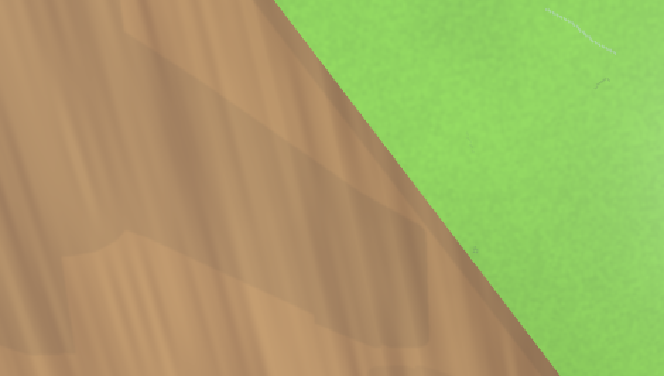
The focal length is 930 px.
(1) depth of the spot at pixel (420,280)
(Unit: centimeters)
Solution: That's 14.3 cm.
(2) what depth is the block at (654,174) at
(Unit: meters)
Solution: About 0.104 m.
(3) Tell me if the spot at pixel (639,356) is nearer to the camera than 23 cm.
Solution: Yes
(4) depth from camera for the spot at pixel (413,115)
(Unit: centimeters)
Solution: Somewhere near 10.4 cm.
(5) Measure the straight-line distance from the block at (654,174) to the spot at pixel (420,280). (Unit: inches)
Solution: Just about 1.9 in.
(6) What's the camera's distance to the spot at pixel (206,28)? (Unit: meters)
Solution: It's about 0.136 m away.
